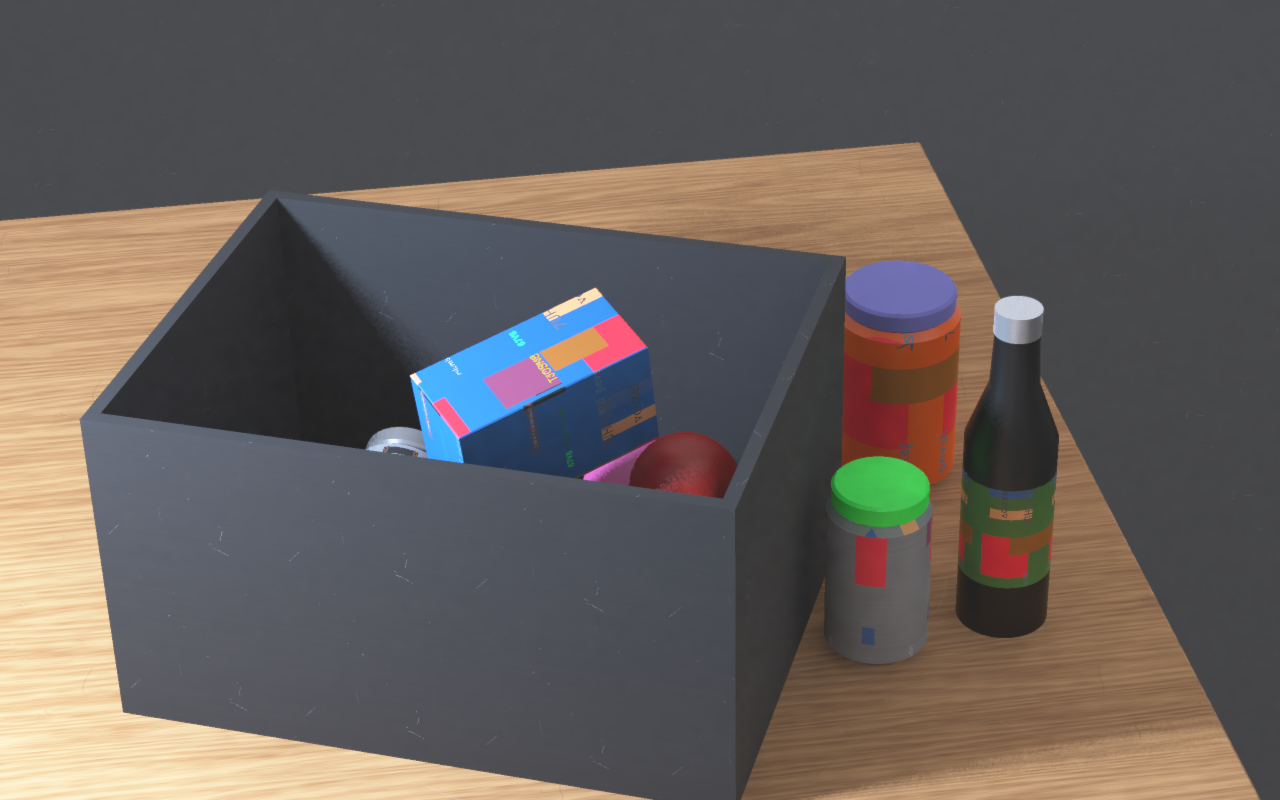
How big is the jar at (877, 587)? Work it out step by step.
Real span ≈ 13.4 cm
Edge pixels: (876, 665), (880, 457)
Apparent span = sqrt((880 - 876)^2 + (665 - 457)^2) = 208 px
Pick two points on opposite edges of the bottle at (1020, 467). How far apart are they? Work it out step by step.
Real span ≈ 5.9 cm
Edge pixels: (962, 464), (1056, 469)
Apparent span = sqrt((1056 - 962)^2 + (469 - 464)^2) = 94 px
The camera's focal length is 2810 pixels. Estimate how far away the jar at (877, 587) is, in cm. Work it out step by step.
Distance from the camera = focal length * real span / apparent span = 2810 * 13.4 / 208 = 181.0 cm
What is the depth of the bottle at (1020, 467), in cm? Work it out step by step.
Distance from the camera = focal length * real span / apparent span = 2810 * 5.9 / 94 = 176.4 cm
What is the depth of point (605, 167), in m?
4.063
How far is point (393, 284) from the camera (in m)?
1.912
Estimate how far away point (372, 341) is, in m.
1.941
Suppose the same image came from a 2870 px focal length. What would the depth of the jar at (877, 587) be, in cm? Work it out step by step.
Distance from the camera = focal length * real span / apparent span = 2870 * 13.4 / 208 = 184.9 cm
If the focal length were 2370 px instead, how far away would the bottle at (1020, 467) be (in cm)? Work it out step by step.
Distance from the camera = focal length * real span / apparent span = 2370 * 5.9 / 94 = 148.8 cm
